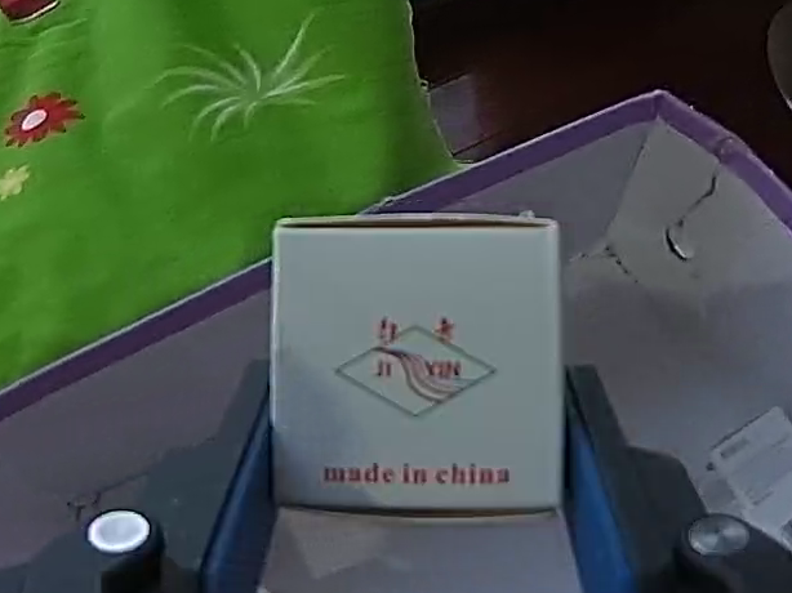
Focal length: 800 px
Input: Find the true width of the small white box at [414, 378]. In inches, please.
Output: 1.5 in
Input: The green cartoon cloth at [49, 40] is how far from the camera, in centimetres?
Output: 33.4 cm
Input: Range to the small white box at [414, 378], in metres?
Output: 0.105 m
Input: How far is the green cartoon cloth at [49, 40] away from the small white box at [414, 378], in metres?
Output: 0.300 m
